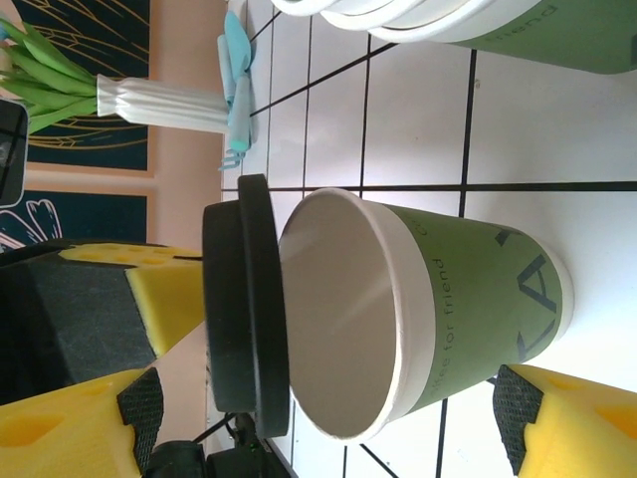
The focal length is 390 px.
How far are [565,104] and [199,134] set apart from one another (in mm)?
632

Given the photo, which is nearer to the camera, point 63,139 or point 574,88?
point 574,88

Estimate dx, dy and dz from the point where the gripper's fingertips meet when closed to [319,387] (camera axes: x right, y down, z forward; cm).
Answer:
(-0.1, 2.0, 5.6)

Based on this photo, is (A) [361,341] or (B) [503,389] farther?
(A) [361,341]

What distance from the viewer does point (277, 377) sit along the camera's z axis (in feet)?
0.330

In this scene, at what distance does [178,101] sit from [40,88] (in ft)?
0.522

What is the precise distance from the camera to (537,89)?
0.595ft

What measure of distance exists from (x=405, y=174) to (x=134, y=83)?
16.96 inches

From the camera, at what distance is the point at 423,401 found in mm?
122

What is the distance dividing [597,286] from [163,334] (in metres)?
0.174

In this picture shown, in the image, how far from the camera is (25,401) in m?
0.073

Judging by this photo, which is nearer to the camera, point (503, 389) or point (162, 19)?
point (503, 389)

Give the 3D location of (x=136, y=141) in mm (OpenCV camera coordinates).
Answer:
(-305, -170, 658)

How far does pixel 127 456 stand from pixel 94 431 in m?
0.015

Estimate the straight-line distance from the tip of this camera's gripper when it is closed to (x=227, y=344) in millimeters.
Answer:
29

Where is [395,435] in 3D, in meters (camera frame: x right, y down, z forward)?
(0.054, 0.134, 0.273)

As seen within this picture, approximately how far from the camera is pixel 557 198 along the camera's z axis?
174 millimetres

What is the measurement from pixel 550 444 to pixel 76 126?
0.725 meters

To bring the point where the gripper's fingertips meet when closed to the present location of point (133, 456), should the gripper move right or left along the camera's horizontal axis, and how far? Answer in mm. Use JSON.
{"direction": "left", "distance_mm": 41}

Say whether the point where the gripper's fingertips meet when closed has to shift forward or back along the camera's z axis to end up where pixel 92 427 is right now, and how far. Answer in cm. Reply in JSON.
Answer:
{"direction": "back", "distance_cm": 2.5}

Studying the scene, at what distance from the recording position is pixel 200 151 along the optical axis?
704 mm

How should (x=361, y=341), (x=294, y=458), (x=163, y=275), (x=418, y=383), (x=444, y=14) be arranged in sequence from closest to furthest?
(x=444, y=14) < (x=418, y=383) < (x=163, y=275) < (x=361, y=341) < (x=294, y=458)

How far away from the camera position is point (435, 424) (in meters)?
0.240

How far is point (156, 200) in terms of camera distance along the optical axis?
2.240 ft

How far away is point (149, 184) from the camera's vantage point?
674 mm

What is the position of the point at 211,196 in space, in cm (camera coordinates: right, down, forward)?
(-19.6, -8.5, 72.1)

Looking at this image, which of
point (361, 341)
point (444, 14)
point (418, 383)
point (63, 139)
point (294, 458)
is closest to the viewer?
point (444, 14)
